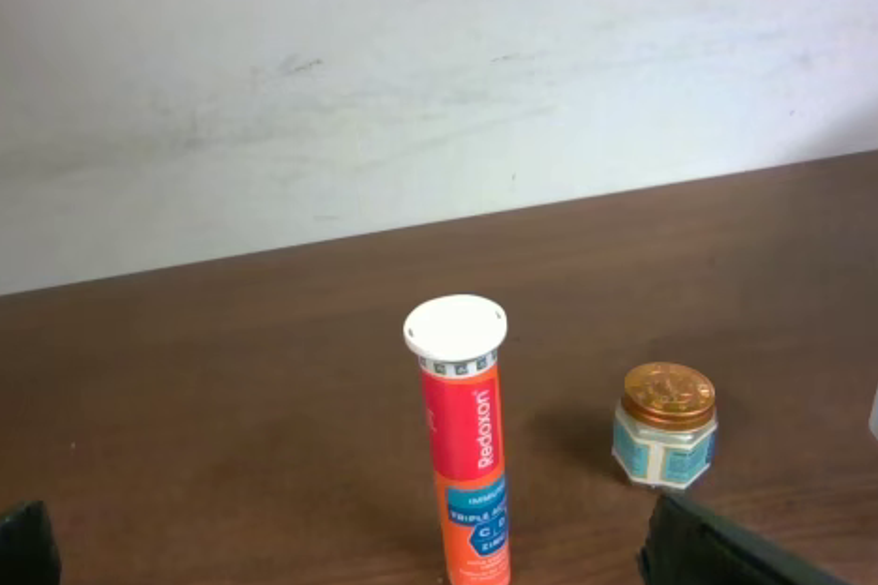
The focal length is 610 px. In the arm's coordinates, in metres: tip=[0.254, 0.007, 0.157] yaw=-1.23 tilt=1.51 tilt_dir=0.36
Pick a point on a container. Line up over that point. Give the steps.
Container: at (456, 325)
Going straight down, the gripper lands: below the picture
Error right in the picture ≈ 0.028 m
Error up in the picture ≈ 0.106 m
Picture right, in the arm's axes = (cos(yaw), sin(yaw)) = (cos(-1.23), sin(-1.23)) = (0.334, -0.942)
Picture up, in the arm's axes = (-sin(yaw), cos(yaw)) = (0.942, 0.334)
Move = error right × picture right + error up × picture up = 0.028 × (0.334, -0.942) + 0.106 × (0.942, 0.334) = (0.109, 0.009) m
Goal = tip + move = (0.254, 0.007) + (0.109, 0.009) = (0.363, 0.016) m
Distance to move = √(0.109² + 0.009²) = 0.109 m
Already lined up (within 0.02 m)? 0.109 ≥ 0.02, so no
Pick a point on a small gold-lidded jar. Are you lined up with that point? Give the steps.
Small gold-lidded jar: at (665, 417)
Going straight down, the gripper lands: below the picture
Error right in the picture ≈ 0.120 m
Error up in the picture ≈ 0.147 m
Picture right, in the arm's axes = (cos(yaw), sin(yaw)) = (cos(-1.23), sin(-1.23)) = (0.334, -0.942)
Picture up, in the arm's axes = (-sin(yaw), cos(yaw)) = (0.942, 0.334)
Move = error right × picture right + error up × picture up = 0.120 × (0.334, -0.942) + 0.147 × (0.942, 0.334) = (0.179, -0.064) m
Goal = tip + move = (0.254, 0.007) + (0.179, -0.064) = (0.433, -0.057) m
Distance to move = √(0.179² + (-0.064)²) = 0.190 m
Lined up (within 0.02 m)? 0.190 ≥ 0.02, so no
